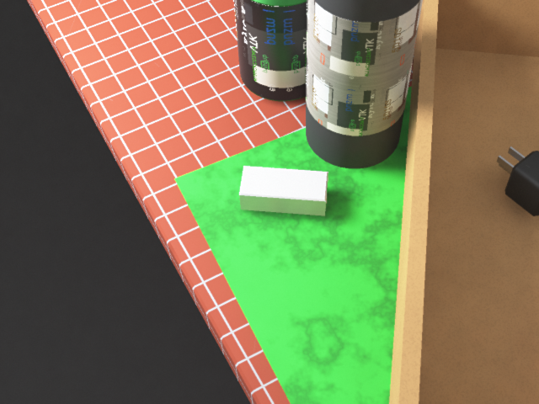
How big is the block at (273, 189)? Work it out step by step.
Real size ≈ 6.3 cm
Endpoints: (240, 187), (326, 193)
Size in the image = √((326 - 240)² + (193 - 187)²) = 86 px
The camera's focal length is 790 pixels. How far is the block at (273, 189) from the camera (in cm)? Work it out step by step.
Distance from the camera = focal length · real size / size in the image = 790 · 6.3 / 86 = 57.9 cm
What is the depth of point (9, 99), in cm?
163.8
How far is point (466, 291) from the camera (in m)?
0.55
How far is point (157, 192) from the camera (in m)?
0.61
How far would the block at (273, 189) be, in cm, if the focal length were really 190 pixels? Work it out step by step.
Distance from the camera = focal length · real size / size in the image = 190 · 6.3 / 86 = 13.9 cm
